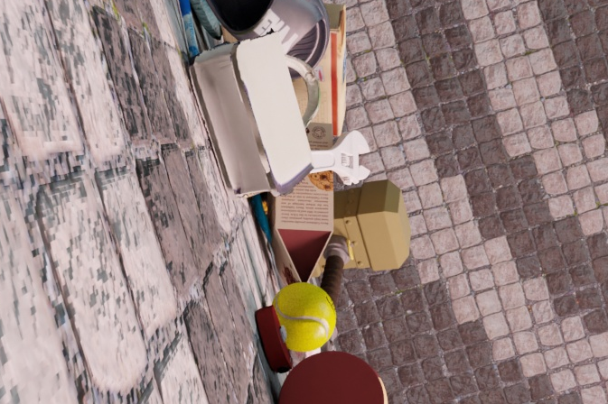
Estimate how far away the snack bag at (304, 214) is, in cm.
102.8
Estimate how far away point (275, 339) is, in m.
0.708
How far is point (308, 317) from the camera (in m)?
0.776
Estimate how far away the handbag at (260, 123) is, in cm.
82.9
